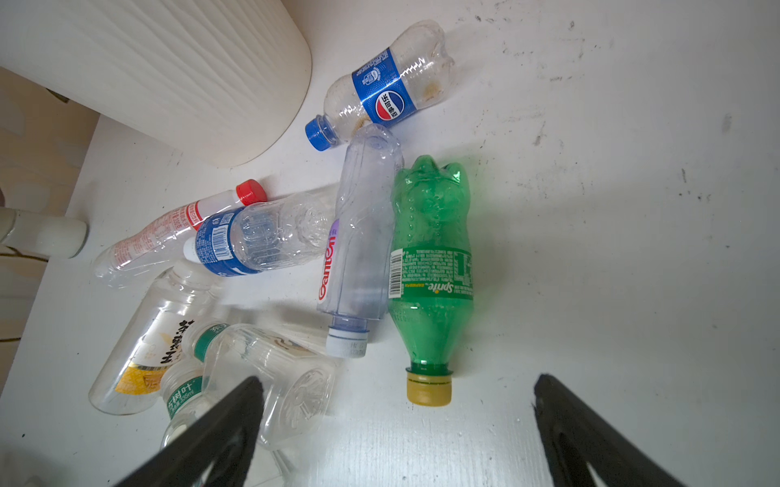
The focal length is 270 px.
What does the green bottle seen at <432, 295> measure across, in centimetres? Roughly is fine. 5 centimetres
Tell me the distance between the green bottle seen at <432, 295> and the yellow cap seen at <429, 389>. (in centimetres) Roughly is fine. 6 centimetres
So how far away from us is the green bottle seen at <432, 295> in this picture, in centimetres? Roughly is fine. 17 centimetres
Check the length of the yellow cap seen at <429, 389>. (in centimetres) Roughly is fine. 3 centimetres
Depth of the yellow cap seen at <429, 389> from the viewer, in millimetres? 173 millimetres
